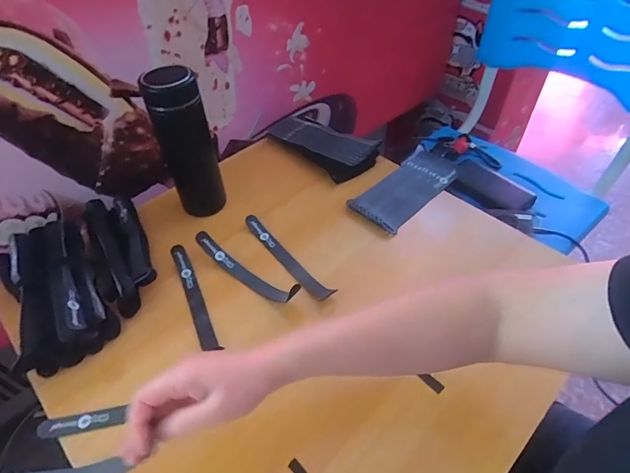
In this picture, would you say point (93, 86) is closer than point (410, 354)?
No

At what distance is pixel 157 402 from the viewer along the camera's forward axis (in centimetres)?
31.1

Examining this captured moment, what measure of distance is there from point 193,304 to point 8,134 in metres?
0.34

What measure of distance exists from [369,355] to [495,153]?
801mm

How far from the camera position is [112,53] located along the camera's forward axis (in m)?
0.63

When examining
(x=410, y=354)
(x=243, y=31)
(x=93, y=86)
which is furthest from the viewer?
(x=243, y=31)

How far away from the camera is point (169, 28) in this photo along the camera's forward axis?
63.9 centimetres

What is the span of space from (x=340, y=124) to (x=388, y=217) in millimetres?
557

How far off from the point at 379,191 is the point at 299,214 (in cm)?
13.8

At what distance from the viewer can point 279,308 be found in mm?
511

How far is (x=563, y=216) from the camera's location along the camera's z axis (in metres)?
0.83

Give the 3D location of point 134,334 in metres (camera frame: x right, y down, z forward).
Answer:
(-0.230, 0.125, 0.508)

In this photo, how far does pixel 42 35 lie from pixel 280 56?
426mm

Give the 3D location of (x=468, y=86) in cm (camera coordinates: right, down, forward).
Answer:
(59.8, -58.4, 155.0)

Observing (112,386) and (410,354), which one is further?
(112,386)

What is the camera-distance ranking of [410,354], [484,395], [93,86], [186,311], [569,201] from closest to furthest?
[410,354] → [484,395] → [186,311] → [93,86] → [569,201]

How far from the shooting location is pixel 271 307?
51.1cm

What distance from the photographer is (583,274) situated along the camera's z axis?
1.007 ft

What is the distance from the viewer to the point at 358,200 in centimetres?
63.7

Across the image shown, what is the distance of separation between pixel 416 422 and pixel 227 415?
0.755 ft

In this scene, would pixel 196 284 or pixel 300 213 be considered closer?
pixel 196 284

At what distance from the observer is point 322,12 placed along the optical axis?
0.89 metres

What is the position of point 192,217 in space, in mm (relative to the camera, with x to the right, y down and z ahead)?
(-197, -30, 643)
